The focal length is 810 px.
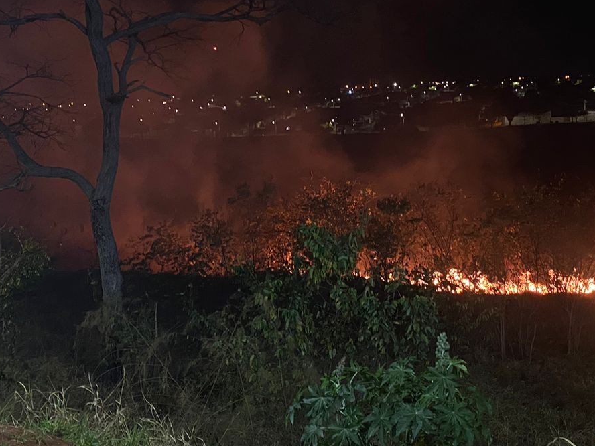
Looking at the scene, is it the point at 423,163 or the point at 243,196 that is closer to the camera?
the point at 243,196

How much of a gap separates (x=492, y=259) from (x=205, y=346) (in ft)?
18.5

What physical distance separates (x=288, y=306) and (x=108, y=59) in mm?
4905

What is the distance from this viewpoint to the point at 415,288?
9.22m

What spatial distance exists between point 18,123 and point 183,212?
12.6 meters

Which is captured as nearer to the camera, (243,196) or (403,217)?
(403,217)

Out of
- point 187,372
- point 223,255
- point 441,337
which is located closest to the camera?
point 441,337

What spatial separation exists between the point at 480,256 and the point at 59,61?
805cm

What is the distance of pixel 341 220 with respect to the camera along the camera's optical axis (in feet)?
41.6

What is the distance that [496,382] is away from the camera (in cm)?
947

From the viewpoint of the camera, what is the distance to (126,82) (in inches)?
460

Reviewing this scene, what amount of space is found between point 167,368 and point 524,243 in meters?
6.23

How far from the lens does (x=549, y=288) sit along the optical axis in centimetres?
1219

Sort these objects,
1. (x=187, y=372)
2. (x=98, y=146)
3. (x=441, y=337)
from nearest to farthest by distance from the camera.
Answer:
(x=441, y=337) < (x=187, y=372) < (x=98, y=146)

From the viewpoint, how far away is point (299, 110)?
32.8m

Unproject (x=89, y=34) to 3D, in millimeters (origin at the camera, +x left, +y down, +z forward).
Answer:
(2843, -2589, 11225)

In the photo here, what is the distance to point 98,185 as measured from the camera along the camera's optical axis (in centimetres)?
1127

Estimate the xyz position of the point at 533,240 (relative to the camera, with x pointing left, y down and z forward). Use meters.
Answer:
(-3.52, 0.27, 12.00)

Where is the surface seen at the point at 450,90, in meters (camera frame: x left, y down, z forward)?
(-9.36, -8.12, 48.85)

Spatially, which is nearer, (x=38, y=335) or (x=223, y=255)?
(x=38, y=335)

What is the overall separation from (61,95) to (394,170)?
31.8ft

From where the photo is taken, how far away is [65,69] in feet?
55.1

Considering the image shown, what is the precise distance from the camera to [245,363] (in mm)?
7462
